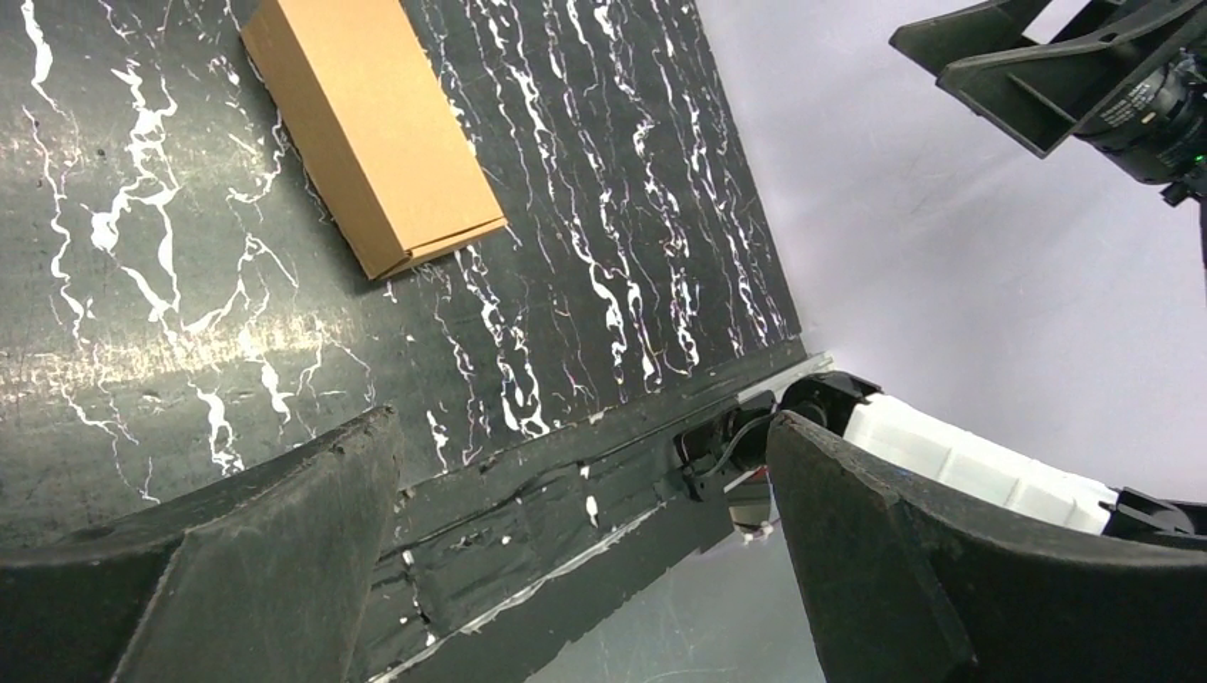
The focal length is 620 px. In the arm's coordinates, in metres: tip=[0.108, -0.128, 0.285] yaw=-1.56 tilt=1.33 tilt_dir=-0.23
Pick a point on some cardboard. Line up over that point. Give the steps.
Cardboard: at (338, 53)
Where the gripper would land: (234, 503)
Error right in the image ≈ -0.009 m, ignoring height (the point only appears right of the landing spot because of the viewpoint)
Error up in the image ≈ 0.271 m
Image right, in the arm's axes = (cos(yaw), sin(yaw)) = (cos(-1.56), sin(-1.56)) = (0.011, -1.000)
Image up, in the arm's axes = (-sin(yaw), cos(yaw)) = (1.000, 0.011)
Move = error right · image right + error up · image up = -0.009 · (0.011, -1.000) + 0.271 · (1.000, 0.011) = (0.271, 0.012) m
Goal = tip + move = (0.108, -0.128) + (0.271, 0.012) = (0.379, -0.116) m
Distance to move = √(0.271² + 0.012²) = 0.271 m
Already lined up (within 0.02 m)? 0.271 ≥ 0.02, so no
